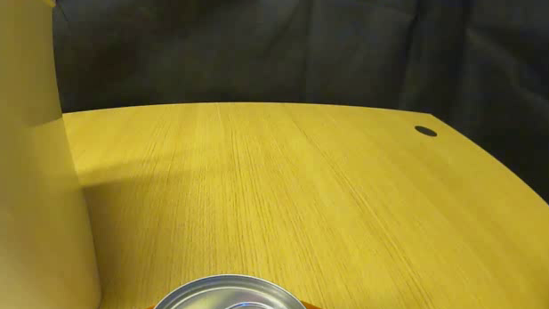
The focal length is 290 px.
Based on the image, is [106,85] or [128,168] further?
[106,85]

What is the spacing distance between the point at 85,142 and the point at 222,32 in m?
0.387

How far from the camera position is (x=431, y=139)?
0.545 meters

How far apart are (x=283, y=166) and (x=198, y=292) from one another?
0.923 ft

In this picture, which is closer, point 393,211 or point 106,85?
point 393,211

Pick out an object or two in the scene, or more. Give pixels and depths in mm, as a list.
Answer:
- wooden desktop (307, 203): 303 mm

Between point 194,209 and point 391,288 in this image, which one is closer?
point 391,288

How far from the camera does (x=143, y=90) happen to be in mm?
579

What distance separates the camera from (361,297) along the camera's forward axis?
19.0 cm

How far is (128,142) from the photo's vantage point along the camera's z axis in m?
0.401

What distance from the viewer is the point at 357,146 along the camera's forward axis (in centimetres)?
45.7

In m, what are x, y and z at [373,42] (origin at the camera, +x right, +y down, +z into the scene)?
(0.253, -0.322, 0.625)

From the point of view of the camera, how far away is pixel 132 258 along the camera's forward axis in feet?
0.666

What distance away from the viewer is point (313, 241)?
24.9 cm

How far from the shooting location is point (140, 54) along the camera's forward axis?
0.530 metres

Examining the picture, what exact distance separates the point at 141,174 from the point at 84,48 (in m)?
0.411

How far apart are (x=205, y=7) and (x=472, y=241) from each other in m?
0.658

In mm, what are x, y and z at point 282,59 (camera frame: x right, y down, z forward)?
(25, -258, 636)
